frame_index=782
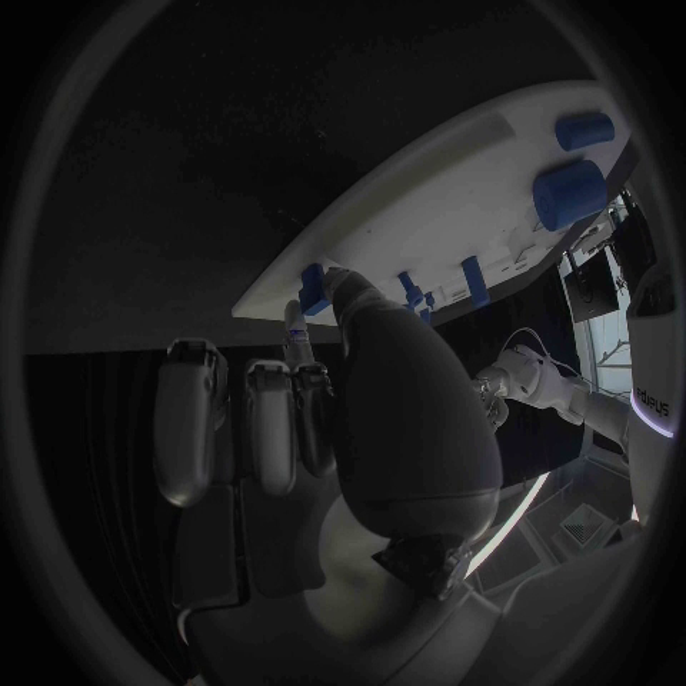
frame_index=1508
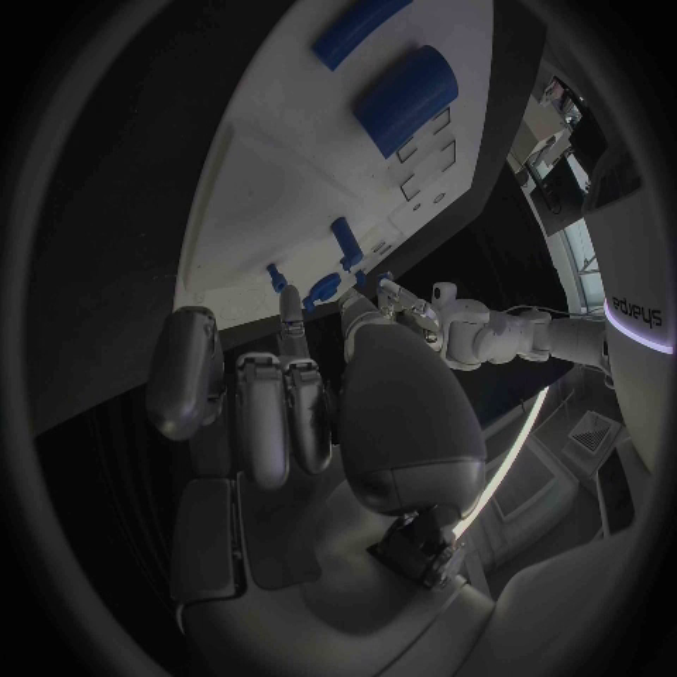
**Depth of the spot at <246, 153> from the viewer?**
about 72 mm

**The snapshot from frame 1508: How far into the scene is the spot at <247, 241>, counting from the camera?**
about 126 mm

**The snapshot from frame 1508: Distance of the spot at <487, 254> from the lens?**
about 1030 mm

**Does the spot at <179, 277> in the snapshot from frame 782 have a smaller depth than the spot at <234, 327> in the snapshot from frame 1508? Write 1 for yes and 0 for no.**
1

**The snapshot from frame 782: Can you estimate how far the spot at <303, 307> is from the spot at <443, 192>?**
about 106 mm

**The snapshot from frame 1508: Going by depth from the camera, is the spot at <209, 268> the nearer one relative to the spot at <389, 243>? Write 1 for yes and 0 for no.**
1

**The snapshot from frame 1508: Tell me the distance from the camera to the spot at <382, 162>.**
about 143 mm

